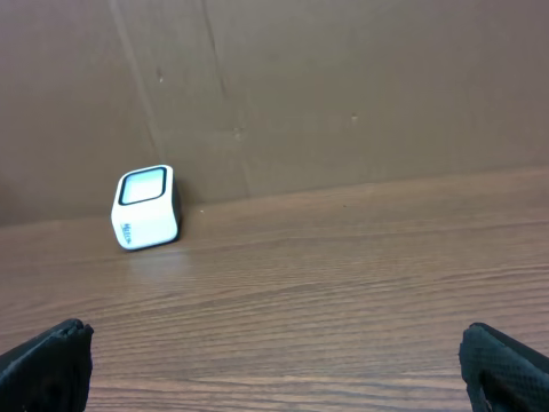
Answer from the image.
- The spot at pixel x=243, y=25 — depth? In inches, please. Number only.
= 21.1
- If I'm looking through this camera, how far away is the spot at pixel x=435, y=180? In inches, please. Number only.
= 23.0
- What's the depth of the spot at pixel x=149, y=264 in this frame? In inches, please. Number only.
= 20.4
- Which is closer to the camera if you compare the spot at pixel x=57, y=58 and the spot at pixel x=60, y=387?
= spot at pixel x=60, y=387
- Depth estimate for the spot at pixel x=222, y=197, please. In inches, please. Number only.
= 26.5
- Determine whether the spot at pixel x=355, y=110 is located at a distance greater than 17 in from the camera.
= Yes
- If you measured straight from the spot at pixel x=243, y=25 to the spot at pixel x=60, y=387 with a ruler, what would you get? In inches, please. Number only.
= 21.5
- Tell me the distance between the spot at pixel x=435, y=180 and the spot at pixel x=355, y=110. In inches, please. Number only.
= 6.7
